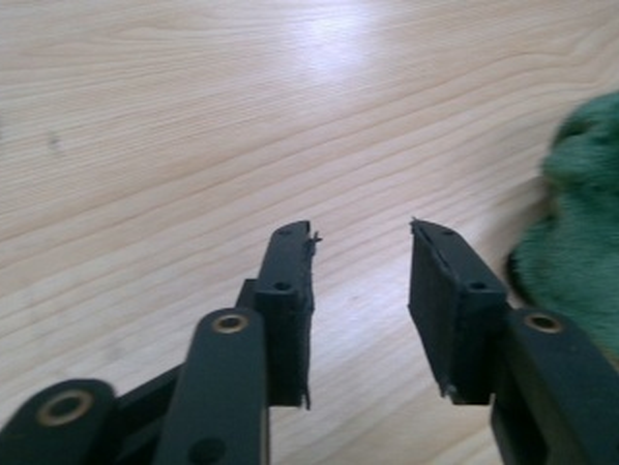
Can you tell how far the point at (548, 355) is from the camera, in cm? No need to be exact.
About 6 cm from the camera.

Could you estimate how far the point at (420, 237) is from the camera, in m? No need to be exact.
Maybe 0.09 m.

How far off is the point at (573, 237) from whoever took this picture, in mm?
About 151 mm.

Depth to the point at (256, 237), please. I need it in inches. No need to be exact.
It's roughly 7 in from the lens.

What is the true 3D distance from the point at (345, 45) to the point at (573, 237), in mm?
156 mm

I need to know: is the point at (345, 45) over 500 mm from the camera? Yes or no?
no

